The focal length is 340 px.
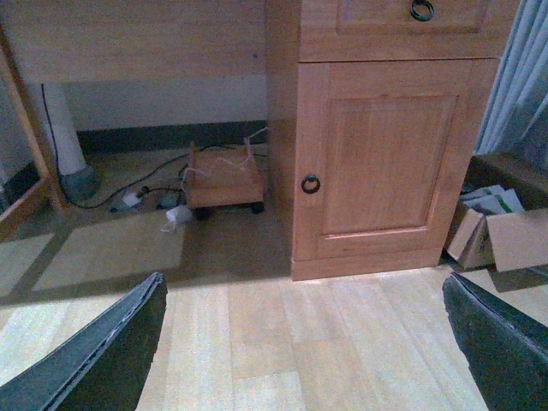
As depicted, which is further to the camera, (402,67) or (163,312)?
(402,67)

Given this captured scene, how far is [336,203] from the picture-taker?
0.78 meters

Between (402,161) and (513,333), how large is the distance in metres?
0.73

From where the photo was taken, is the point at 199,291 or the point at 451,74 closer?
the point at 451,74

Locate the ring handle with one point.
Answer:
[310, 183]

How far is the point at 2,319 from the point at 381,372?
33.88 inches

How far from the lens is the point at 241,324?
78.0 centimetres

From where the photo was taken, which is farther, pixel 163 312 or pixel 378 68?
pixel 378 68

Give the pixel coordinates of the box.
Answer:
[505,241]

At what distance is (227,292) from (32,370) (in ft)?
2.73

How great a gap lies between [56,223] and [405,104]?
1154 millimetres

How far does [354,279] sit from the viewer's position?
909 mm

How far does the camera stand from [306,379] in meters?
0.65

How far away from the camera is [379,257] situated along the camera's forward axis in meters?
0.83

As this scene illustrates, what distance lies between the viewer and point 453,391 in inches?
24.78

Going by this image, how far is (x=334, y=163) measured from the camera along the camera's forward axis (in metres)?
0.73

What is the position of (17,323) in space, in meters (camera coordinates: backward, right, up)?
(-0.786, -0.598, -0.264)

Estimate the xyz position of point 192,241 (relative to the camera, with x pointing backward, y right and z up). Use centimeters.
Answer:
(-106.3, -25.5, -10.0)

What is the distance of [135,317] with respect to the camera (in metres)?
0.08
